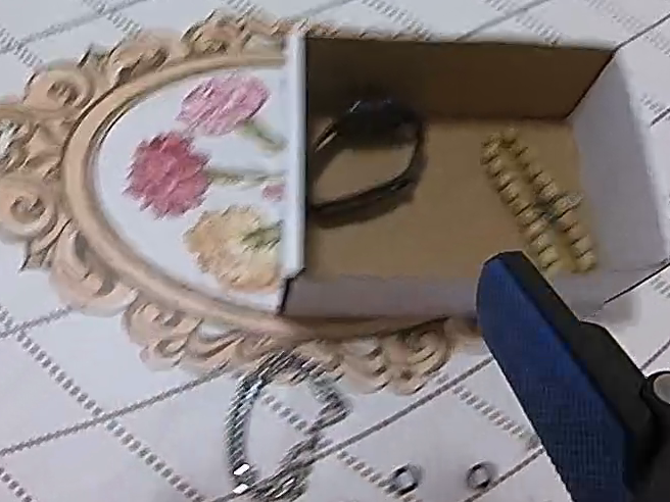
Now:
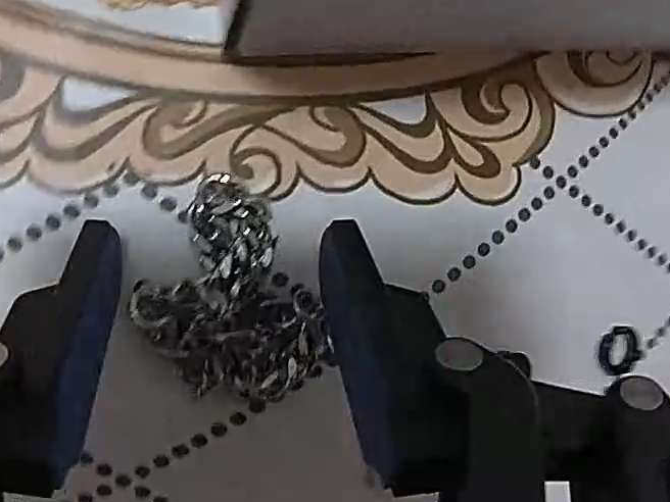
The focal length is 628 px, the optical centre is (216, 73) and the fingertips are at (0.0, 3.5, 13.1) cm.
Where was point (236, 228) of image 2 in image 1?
[276, 395]
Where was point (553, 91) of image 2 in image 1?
[454, 336]
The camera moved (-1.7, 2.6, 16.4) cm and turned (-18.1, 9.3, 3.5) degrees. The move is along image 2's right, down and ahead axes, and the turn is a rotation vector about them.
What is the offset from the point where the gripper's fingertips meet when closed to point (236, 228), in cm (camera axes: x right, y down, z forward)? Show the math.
Match in image 1: (276, 395)
Lens distortion: too large to triangulate
Estimated depth ≈ 13.1 cm
Right of the camera = (x − centre x) × depth / focal length = (236 − 216) × 13.1 / 628 = 0.4 cm
Down from the camera = (y − centre y) × depth / focal length = (228 − 73) × 13.1 / 628 = 3.2 cm
From the fingertips = (right, down, depth) − fingertips = (0.4, 3.2, 13.1) − (0.0, 3.5, 13.1) = (0.4, -0.3, 0.0) cm
Between the fingers? yes
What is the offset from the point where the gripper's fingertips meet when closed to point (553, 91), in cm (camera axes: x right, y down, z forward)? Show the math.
Match in image 1: (454, 336)
Lens distortion: significant, but it mostly cancels in the depth
Without the rotation = (454, 336) rotated by (18.1, -9.3, -3.5) degrees = (338, 107)
Disparity in x = 338 − 553 = -215 px
Pixels from centre = 338 − 216 = 122 px
Depth = (focal length × move right − pixels from centre × move ahead) / disparity = (628 × (-1.7) − 122 × 16.4) / (-215) = (-1067.6 − 2000.8) / (-215) = -3068.4 / (-215) = 14.3 cm
Right of the camera ≈ 8.5 cm
Down from the camera ≈ 0.5 cm
From the fingertips = (right, down, depth) − fingertips = (8.5, 0.5, 14.3) − (0.0, 3.5, 13.1) = (8.5, -3.0, 1.2) cm
Between the fingers? no
